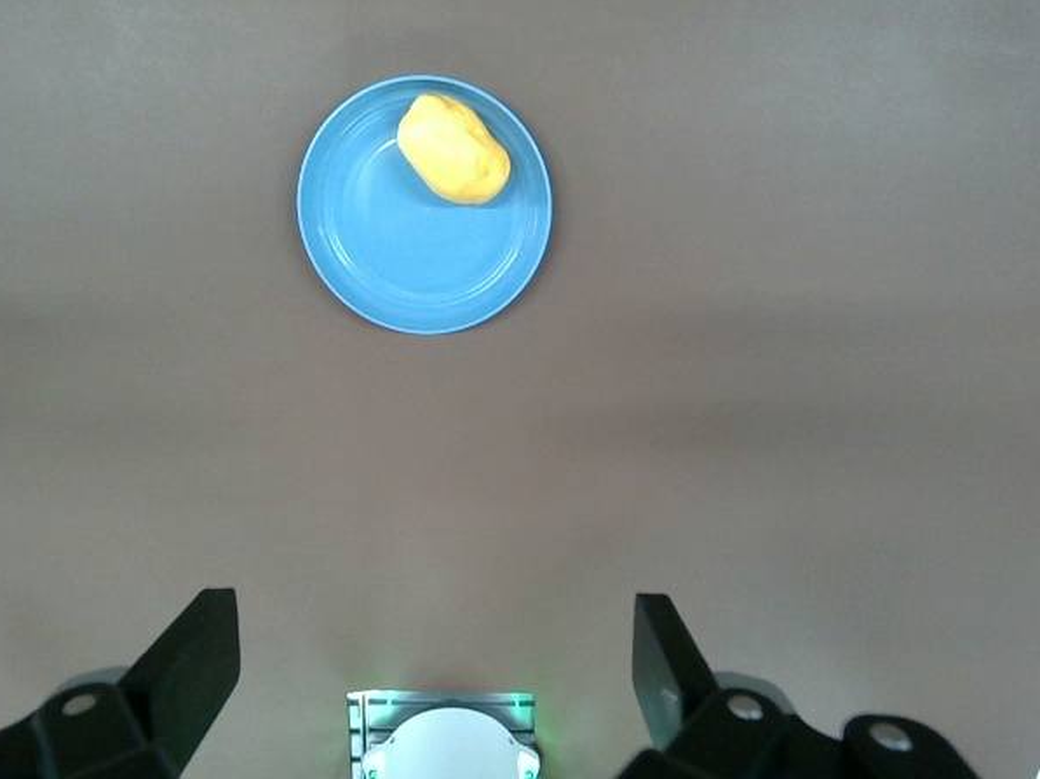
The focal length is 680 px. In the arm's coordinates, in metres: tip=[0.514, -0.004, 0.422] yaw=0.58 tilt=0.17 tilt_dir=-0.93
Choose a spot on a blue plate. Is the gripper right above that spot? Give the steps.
Blue plate: pixel (422, 264)
Going straight down, the gripper lands at: (463, 296)
Error right in the image ≈ -0.033 m
Error up in the image ≈ 0.026 m
Image right, in the arm's axes = (cos(yaw), sin(yaw)) = (cos(0.58), sin(0.58)) = (0.836, 0.548)
Image up, in the arm's axes = (-sin(yaw), cos(yaw)) = (-0.548, 0.836)
Move = error right · image right + error up · image up = -0.033 · (0.836, 0.548) + 0.026 · (-0.548, 0.836) = (-0.042, 0.004) m
New position = tip + move = (0.514, -0.004) + (-0.042, 0.004) = (0.472, 0.000) m
Distance to move = √((-0.042)² + 0.004²) = 0.042 m
Lined up (within 0.02 m)? 0.042 ≥ 0.02, so no
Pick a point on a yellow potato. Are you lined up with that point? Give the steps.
Yellow potato: pixel (445, 142)
Going straight down, the gripper lands at: (463, 296)
Error right in the image ≈ -0.011 m
Error up in the image ≈ 0.121 m
Image right, in the arm's axes = (cos(yaw), sin(yaw)) = (cos(0.58), sin(0.58)) = (0.836, 0.548)
Image up, in the arm's axes = (-sin(yaw), cos(yaw)) = (-0.548, 0.836)
Move = error right · image right + error up · image up = -0.011 · (0.836, 0.548) + 0.121 · (-0.548, 0.836) = (-0.076, 0.095) m
New position = tip + move = (0.514, -0.004) + (-0.076, 0.095) = (0.438, 0.091) m
Distance to move = √((-0.076)² + 0.095²) = 0.122 m
Lined up (within 0.02 m)? 0.122 ≥ 0.02, so no
